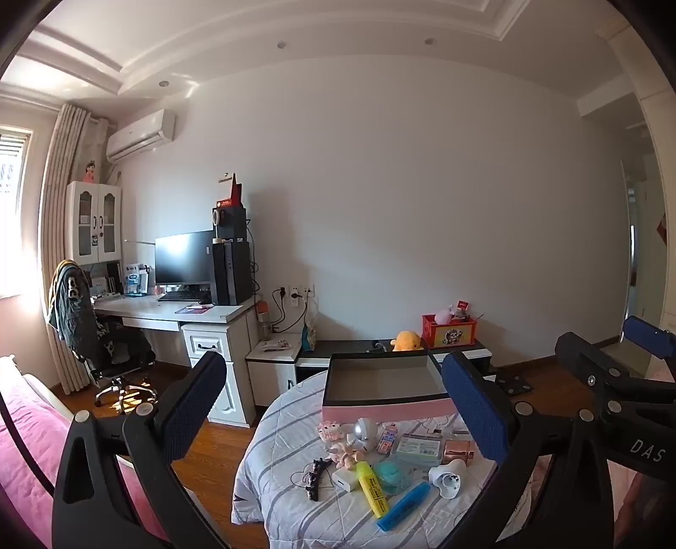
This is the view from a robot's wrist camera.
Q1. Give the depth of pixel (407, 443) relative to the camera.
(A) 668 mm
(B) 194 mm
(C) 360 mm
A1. (C) 360 mm

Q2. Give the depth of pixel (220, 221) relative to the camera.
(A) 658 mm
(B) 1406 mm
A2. (B) 1406 mm

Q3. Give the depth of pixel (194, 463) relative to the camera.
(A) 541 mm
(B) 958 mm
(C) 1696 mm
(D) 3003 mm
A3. (B) 958 mm

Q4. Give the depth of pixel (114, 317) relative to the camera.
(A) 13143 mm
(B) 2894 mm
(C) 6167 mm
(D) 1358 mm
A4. (D) 1358 mm

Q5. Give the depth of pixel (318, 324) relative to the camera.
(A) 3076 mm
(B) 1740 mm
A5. (B) 1740 mm

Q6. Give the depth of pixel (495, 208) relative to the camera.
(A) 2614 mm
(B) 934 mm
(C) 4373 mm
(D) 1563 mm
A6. (D) 1563 mm

